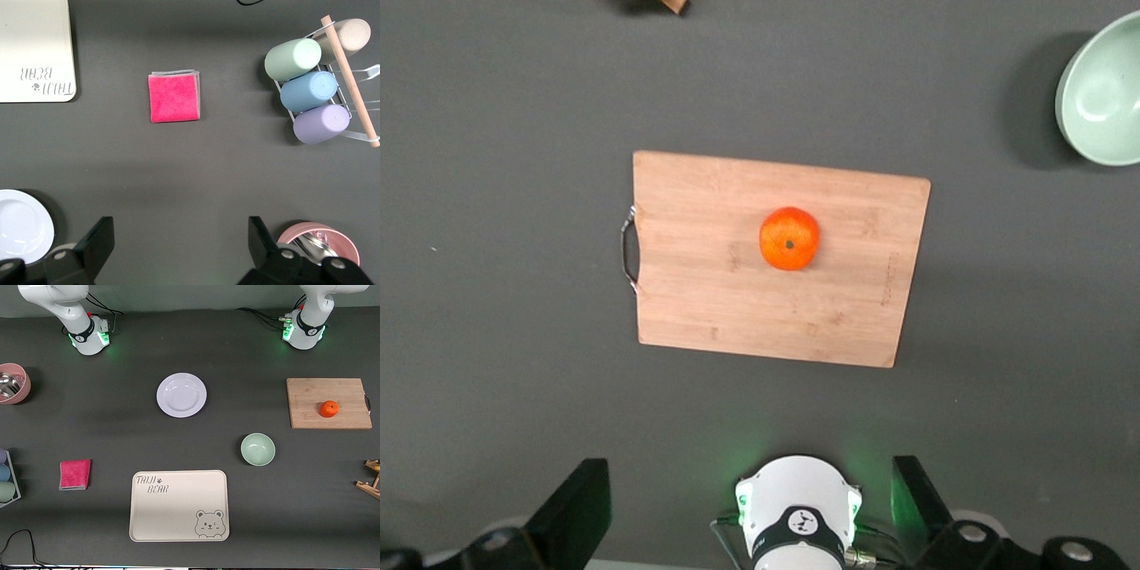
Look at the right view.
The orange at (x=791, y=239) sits 14.6 in from the gripper's fingertips.
